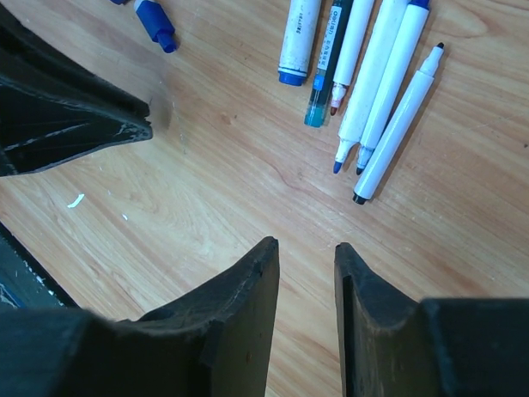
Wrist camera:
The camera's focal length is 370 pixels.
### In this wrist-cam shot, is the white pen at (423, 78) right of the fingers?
Yes

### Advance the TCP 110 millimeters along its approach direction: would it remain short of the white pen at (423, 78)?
No

